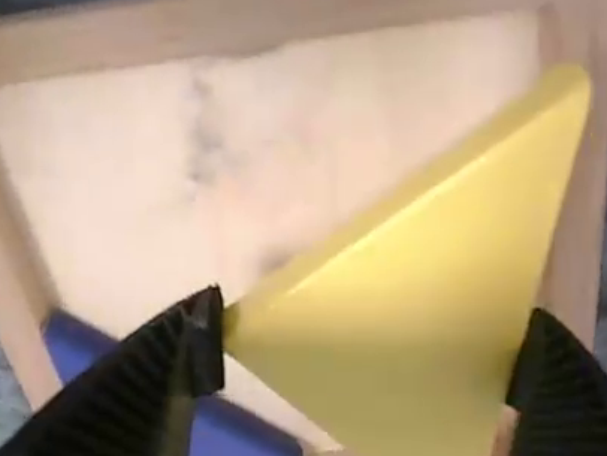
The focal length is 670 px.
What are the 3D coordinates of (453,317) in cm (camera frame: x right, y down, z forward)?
(2.6, 1.5, 11.7)

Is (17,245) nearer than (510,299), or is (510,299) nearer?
(510,299)

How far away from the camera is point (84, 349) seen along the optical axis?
0.488 feet

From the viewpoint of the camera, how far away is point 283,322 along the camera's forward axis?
0.386 ft

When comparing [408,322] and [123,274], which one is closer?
[408,322]

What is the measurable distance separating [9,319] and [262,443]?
64 mm

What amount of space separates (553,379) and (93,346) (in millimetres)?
97

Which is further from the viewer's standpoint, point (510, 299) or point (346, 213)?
point (346, 213)

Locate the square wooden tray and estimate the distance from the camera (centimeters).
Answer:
[250, 3], 11.1 centimeters

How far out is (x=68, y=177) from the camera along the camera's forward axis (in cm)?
13.6

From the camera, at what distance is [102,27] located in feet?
0.371

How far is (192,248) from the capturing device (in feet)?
0.474

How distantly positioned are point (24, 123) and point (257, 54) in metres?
0.048

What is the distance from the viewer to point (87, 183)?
13.7 cm

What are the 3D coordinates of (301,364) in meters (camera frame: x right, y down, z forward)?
(0.000, 0.024, 0.122)

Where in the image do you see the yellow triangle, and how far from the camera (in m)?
(423, 293), 0.115 m

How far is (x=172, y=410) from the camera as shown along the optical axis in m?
0.098

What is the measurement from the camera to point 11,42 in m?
0.115

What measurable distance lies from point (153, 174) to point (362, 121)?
0.043m
